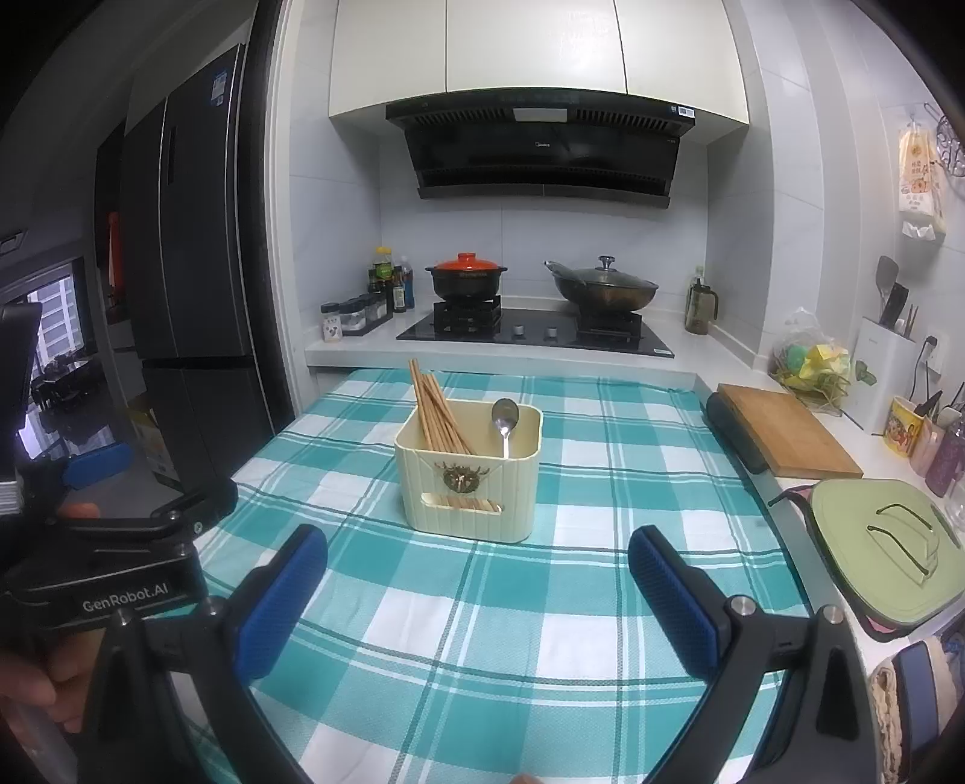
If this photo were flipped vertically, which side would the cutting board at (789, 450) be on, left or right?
Right.
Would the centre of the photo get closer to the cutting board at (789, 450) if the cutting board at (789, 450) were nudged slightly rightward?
No.
